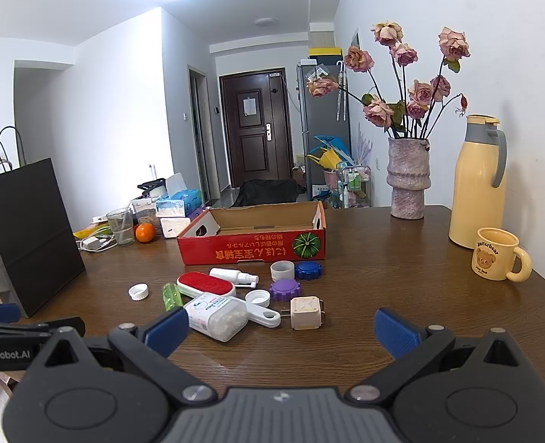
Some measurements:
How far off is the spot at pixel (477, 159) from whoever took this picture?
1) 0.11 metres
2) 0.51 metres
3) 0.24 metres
2)
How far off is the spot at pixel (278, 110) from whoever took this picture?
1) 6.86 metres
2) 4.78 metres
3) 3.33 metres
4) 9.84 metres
2)
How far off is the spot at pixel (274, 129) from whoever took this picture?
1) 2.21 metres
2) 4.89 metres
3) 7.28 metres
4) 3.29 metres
2)
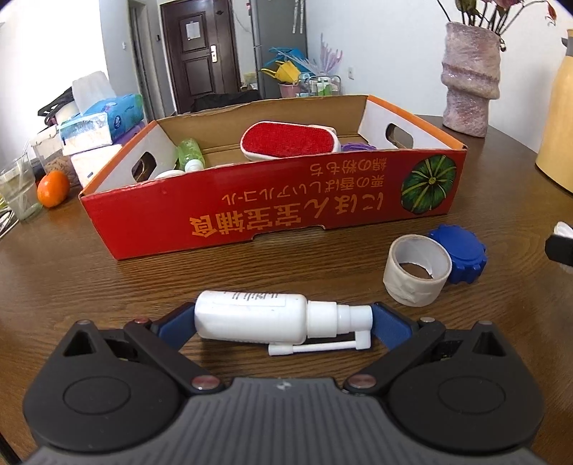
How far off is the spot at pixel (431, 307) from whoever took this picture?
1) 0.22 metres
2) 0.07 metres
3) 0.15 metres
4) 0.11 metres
3)
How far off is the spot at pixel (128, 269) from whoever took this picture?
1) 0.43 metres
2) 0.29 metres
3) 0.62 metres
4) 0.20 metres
4)
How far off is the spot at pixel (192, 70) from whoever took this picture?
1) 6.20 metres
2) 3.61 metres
2)
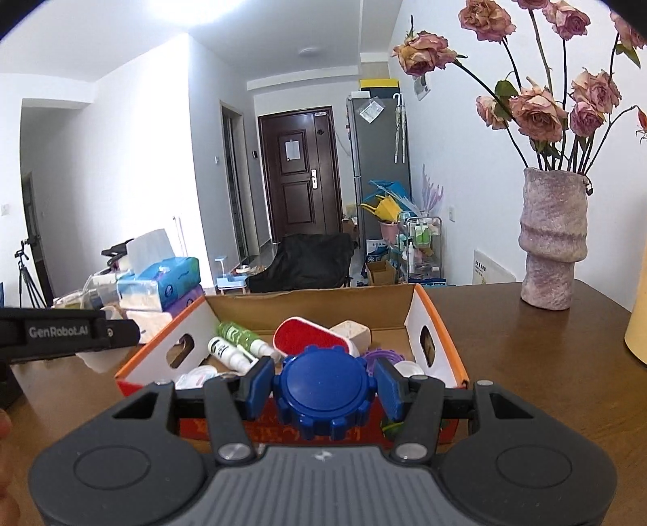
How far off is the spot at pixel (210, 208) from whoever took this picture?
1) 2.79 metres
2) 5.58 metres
1)
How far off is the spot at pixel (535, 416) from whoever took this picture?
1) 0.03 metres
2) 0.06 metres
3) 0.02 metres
2)
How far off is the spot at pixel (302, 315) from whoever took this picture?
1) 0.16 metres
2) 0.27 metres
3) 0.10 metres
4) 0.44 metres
4)
